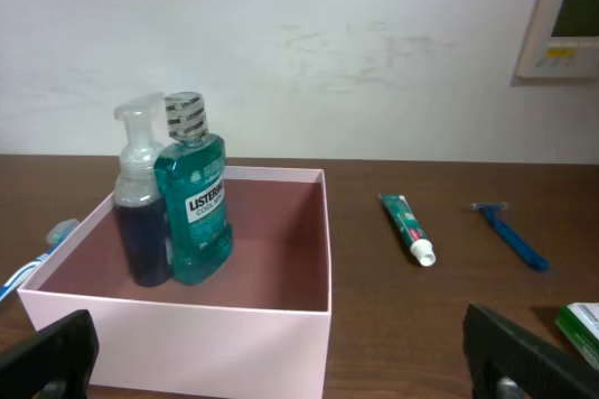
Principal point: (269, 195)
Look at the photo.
Input: What is the position of the toothpaste tube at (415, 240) relative to the gripper's fingertip point, as x, y, z in mm with camera axes x right, y down, z forward?
Output: 155, 12, 290
Input: Determine the 3D coordinates of the mouthwash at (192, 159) in the camera frame, defined as x right, y down, z forward, and express them in mm.
Output: -64, -30, 299
